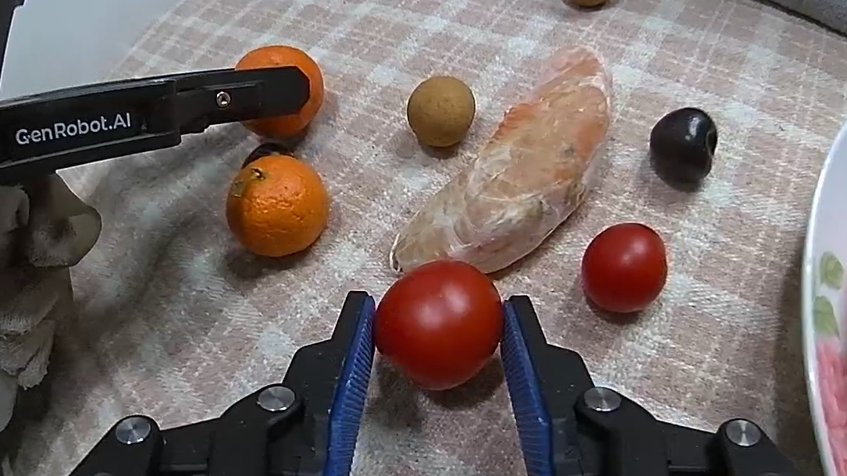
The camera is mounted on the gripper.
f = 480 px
the peeled pomelo segment at [516, 178] to the small tomato at [623, 268] dist: 39 millimetres
3D distance between the large red tomato at [439, 322] and the dark plum at [685, 144]: 94 millimetres
nearer to lens (the large red tomato at [439, 322] / the peeled pomelo segment at [516, 178]): the large red tomato
the large red tomato at [439, 322] measured width: 31 millimetres
